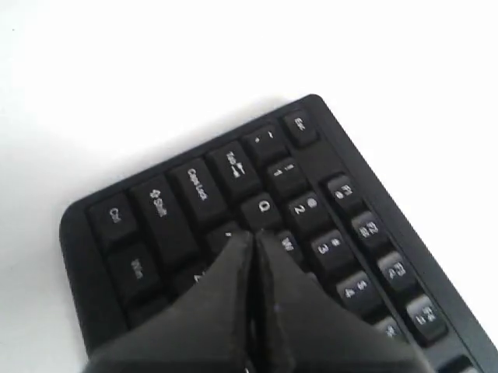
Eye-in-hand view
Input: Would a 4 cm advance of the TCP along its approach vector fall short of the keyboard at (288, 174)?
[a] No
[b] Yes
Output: b
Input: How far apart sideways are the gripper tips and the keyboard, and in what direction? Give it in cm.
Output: right by 1.7 cm
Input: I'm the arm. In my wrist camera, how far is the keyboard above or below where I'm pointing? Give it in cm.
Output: up by 1.2 cm
